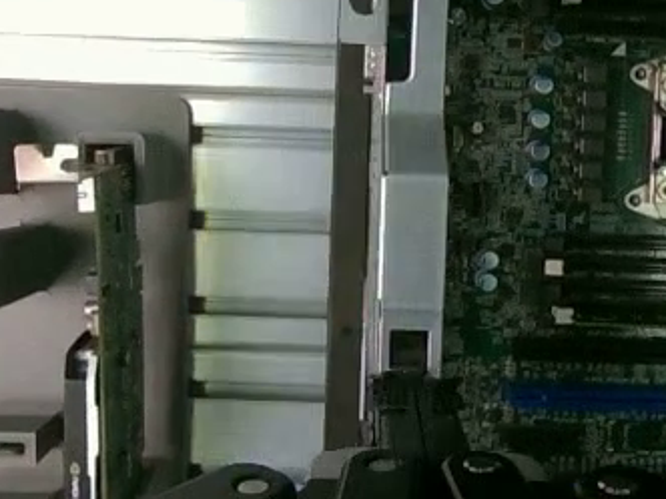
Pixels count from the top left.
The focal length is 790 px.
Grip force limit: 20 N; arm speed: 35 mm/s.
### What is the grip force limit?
20 N

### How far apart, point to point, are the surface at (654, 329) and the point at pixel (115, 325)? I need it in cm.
Estimated: 23.1 centimetres.

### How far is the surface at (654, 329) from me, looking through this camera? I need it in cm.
The surface at (654, 329) sits about 35.1 centimetres away.

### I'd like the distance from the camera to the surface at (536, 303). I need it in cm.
It's roughly 35.1 centimetres from the lens.

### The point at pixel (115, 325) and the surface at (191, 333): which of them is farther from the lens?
The surface at (191, 333) is the farther one.

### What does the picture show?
It shows a gripper over an open computer chassis, with a motherboard on the right and a narrow green circuit card on the left.

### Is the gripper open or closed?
The gripper's fingers look closed together.

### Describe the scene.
The view looks onto computer hardware, with a green circuit board full of components on the right and a silver metal frame running down the middle. On the left, a narrow green card stands edge-on in front of a grey surface. Dark gripper parts with round fasteners are visible along the bottom edge.

